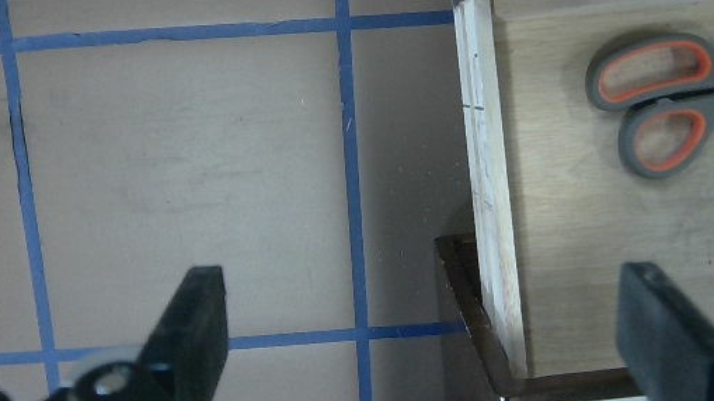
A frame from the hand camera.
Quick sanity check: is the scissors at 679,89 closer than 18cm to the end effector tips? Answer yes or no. No
